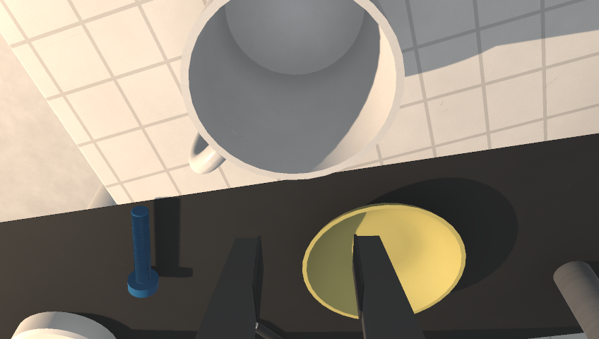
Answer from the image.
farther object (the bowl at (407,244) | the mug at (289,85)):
The bowl.
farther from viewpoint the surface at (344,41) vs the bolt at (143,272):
The bolt at (143,272).
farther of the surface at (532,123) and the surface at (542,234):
The surface at (542,234).
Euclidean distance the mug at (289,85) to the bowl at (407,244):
15.9 centimetres.
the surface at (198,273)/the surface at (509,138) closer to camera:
The surface at (509,138).
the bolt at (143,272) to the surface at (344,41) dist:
22.2 centimetres.
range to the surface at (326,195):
33.1 centimetres.
